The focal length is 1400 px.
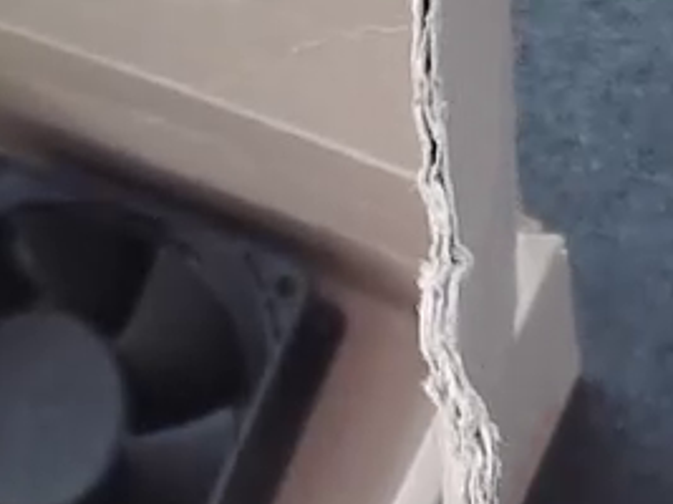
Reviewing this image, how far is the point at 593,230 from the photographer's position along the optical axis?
0.954ft

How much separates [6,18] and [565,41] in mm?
130

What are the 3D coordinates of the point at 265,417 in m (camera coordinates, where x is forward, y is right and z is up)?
(0.268, -0.014, -0.032)

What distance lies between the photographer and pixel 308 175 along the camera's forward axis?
9.53 inches

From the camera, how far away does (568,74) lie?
30.3cm

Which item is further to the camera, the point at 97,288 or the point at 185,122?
the point at 97,288

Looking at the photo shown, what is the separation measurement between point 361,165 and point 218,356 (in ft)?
0.23

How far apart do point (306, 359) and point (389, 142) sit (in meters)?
0.08

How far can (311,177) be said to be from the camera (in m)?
0.24

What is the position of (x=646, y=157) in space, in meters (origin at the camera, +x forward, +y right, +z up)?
(0.293, 0.066, 0.021)

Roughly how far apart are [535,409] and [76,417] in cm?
9.2

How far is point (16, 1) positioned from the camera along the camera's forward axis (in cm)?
22.8

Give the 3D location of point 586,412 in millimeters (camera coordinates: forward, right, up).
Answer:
(279, 51, -32)

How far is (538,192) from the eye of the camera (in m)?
0.30

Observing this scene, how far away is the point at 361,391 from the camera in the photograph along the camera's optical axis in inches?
11.38

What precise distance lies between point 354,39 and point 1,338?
0.417 ft

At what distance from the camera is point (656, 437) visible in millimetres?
274

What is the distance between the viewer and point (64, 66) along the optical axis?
24.7cm

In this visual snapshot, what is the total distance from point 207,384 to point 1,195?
0.06 meters
